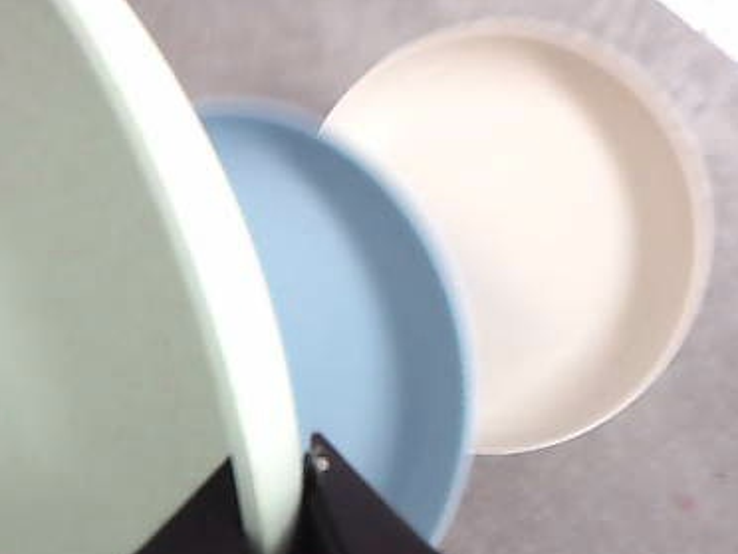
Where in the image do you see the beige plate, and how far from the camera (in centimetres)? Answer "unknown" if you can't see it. (528, 225), 44.0 cm
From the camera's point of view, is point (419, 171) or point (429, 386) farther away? point (419, 171)
